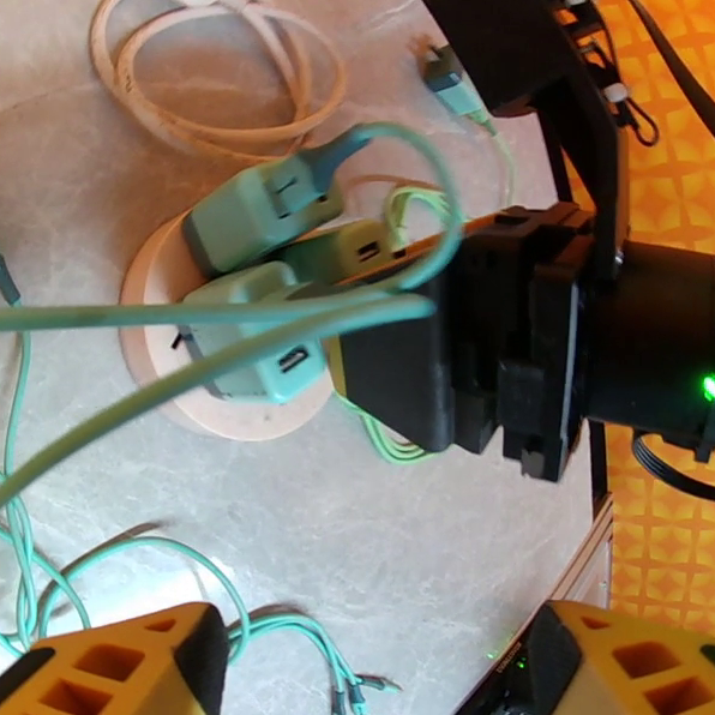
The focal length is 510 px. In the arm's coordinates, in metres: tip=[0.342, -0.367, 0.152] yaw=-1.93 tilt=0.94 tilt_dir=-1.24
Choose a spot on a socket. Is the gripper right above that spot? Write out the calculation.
Socket: pixel (228, 420)
Going straight down, the gripper lands at: (129, 501)
Offset right in the image ≈ 0.031 m
Offset up in the image ≈ 0.034 m
Image right, in the arm's axes = (cos(yaw), sin(yaw)) = (cos(-1.93), sin(-1.93)) = (-0.352, -0.936)
Image up, in the arm's axes = (-sin(yaw), cos(yaw)) = (0.936, -0.352)
Move = offset right × image right + offset up × image up = 0.031 × (-0.352, -0.936) + 0.034 × (0.936, -0.352) = (0.021, -0.041) m
Target = tip + move = (0.342, -0.367) + (0.021, -0.041) = (0.363, -0.408) m
Distance to move = √(0.021² + (-0.041)²) = 0.046 m
Lined up (within 0.02 m)? 0.046 ≥ 0.02, so no
